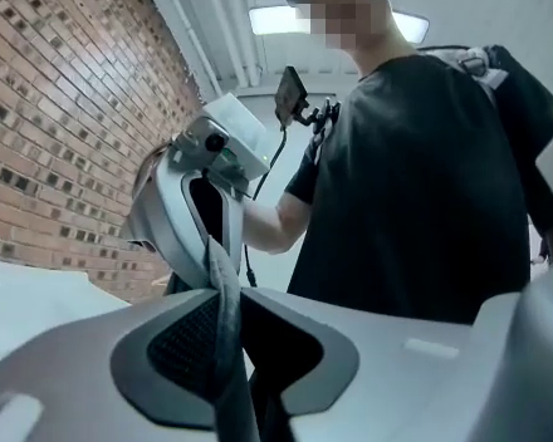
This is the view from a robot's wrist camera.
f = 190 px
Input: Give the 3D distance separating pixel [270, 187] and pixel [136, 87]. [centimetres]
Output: Close to 121.5 centimetres.
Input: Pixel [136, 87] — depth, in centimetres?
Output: 70.3 centimetres or so.
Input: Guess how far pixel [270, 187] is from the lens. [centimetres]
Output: Somewhere near 158.0 centimetres.
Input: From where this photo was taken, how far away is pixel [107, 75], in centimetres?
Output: Maybe 50.2 centimetres.
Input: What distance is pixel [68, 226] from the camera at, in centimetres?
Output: 48.6 centimetres from the camera.
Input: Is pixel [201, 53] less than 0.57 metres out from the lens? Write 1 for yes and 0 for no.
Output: 0
